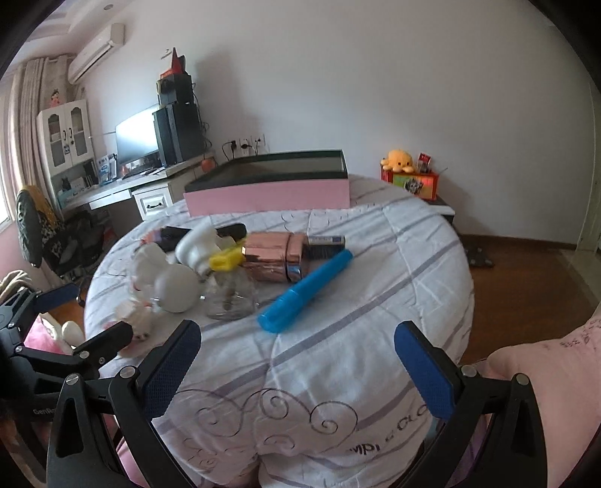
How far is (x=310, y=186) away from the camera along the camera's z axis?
1.097ft

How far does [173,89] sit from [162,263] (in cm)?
138.7

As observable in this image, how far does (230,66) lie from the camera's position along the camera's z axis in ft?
3.499

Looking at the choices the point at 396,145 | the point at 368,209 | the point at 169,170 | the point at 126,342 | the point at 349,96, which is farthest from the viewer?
the point at 396,145

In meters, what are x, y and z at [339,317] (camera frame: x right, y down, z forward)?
(0.032, 0.044, 0.164)

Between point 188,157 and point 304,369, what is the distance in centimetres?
141.0

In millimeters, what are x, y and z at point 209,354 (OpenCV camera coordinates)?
(-60, 69, 144)

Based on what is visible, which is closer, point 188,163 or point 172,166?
point 172,166

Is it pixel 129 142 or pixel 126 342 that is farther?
pixel 129 142

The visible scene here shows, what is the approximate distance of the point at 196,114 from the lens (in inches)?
46.76

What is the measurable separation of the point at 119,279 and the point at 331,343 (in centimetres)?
26.9

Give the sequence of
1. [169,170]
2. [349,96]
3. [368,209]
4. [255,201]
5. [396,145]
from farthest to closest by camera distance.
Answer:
[396,145] → [349,96] → [169,170] → [255,201] → [368,209]

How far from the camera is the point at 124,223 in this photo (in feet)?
6.293

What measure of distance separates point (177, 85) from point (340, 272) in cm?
147.0

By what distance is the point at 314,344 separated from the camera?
146 millimetres

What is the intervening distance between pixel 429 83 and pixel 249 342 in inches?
64.03

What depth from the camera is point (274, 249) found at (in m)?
0.192

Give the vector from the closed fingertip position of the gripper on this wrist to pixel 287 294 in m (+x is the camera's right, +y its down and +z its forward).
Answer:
(-0.007, -0.010, 0.038)

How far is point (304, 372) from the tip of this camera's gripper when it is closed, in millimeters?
34

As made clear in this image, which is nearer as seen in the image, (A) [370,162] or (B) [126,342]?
(B) [126,342]

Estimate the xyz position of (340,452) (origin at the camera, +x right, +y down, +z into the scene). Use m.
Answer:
(0.026, 0.115, 0.098)

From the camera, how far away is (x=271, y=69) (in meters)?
1.067

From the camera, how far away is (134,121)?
3.844ft

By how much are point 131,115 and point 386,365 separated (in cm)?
222.1

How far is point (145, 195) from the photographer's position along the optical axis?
104.8 cm

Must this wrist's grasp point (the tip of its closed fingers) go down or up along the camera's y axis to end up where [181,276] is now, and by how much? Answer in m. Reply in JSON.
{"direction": "up", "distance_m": 0.020}

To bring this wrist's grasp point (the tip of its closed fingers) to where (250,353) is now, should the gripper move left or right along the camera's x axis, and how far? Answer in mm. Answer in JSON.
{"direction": "left", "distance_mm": 31}
